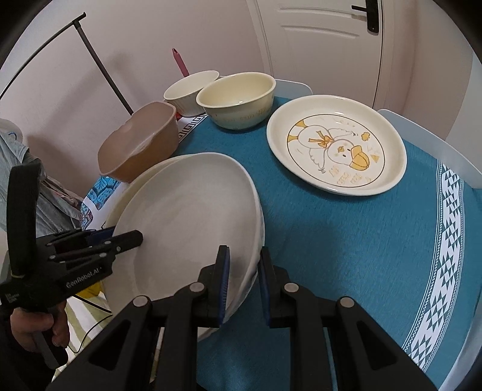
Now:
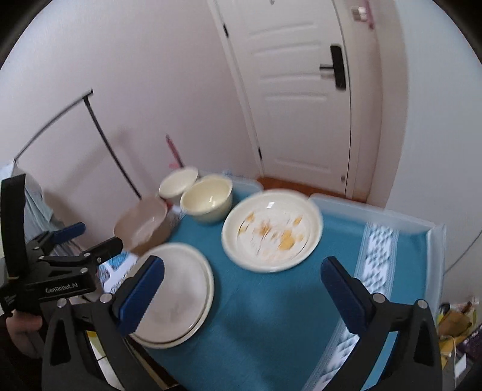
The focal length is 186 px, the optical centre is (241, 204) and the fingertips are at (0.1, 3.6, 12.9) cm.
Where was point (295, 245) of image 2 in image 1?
[371, 167]
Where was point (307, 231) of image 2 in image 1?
[383, 151]
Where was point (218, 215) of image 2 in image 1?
[253, 118]
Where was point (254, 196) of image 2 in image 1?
[307, 96]
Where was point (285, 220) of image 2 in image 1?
[351, 132]
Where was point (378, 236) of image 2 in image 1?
[449, 178]
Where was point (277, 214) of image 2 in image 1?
[340, 123]
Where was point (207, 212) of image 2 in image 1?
[240, 108]
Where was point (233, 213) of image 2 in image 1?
[280, 113]
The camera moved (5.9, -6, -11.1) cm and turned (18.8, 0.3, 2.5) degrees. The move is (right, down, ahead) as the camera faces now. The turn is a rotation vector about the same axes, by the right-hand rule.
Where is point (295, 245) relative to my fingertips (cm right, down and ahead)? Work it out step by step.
In image 1: (371, 167)
Lens distortion: too large to triangulate
Depth by eye ≈ 28.3 cm
Right of the camera ≈ 8.7 cm
Down from the camera ≈ 6.5 cm
From the fingertips = (right, down, depth) − fingertips = (8.7, 6.5, 28.3) − (0.1, 3.6, 12.9) = (8.6, 2.9, 15.4) cm
If I closed now, would that point be between the fingertips? no
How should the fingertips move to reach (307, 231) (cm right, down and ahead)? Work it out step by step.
In image 1: (383, 151)
Lens distortion: too large to triangulate
Depth by eye ≈ 29.1 cm
Right of the camera ≈ 11.0 cm
Down from the camera ≈ 4.3 cm
From the fingertips = (right, down, depth) − fingertips = (11.0, 4.3, 29.1) − (0.1, 3.6, 12.9) = (10.9, 0.7, 16.2) cm
If I closed now, would that point be between the fingertips? no
